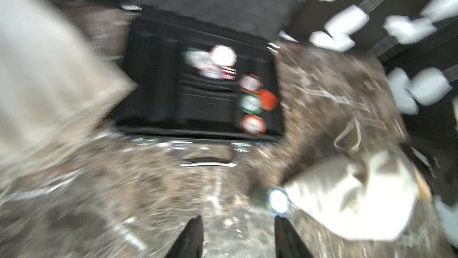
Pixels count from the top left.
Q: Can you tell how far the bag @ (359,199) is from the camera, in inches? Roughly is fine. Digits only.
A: 11
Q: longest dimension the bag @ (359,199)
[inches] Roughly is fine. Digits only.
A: 8
